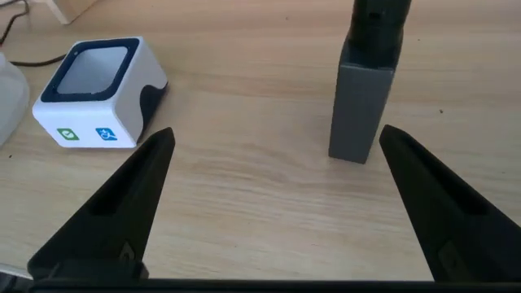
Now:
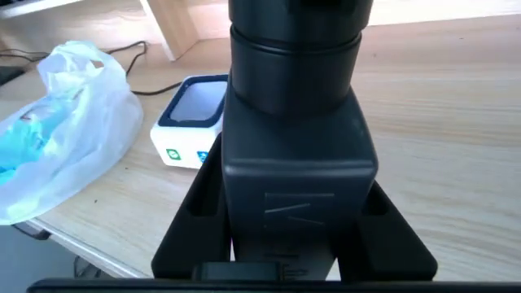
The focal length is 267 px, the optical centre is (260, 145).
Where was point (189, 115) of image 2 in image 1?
[80, 88]
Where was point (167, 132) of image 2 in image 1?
[54, 109]
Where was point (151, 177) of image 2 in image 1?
[43, 164]
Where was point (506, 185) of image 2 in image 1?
hidden
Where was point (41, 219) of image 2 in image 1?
out of view
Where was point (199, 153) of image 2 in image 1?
[98, 130]
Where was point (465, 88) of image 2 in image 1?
hidden
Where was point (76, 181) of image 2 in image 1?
out of view
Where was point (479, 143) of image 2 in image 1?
hidden
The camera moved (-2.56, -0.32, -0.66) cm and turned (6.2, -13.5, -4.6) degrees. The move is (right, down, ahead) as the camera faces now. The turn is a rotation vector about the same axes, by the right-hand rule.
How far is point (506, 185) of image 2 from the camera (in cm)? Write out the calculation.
Same point in image 1: hidden, so can't triangulate
Depth ≈ 21.3 cm
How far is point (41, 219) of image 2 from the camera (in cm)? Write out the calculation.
Same point in image 1: out of view, so can't triangulate
Depth ≈ 33.3 cm
